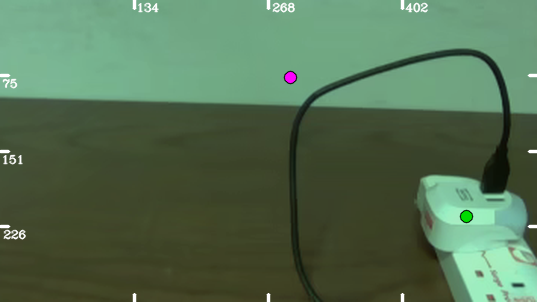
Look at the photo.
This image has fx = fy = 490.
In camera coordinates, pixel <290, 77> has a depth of 609 mm.
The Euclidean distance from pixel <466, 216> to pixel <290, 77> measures 331 mm.
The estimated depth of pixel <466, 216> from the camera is 325 mm.
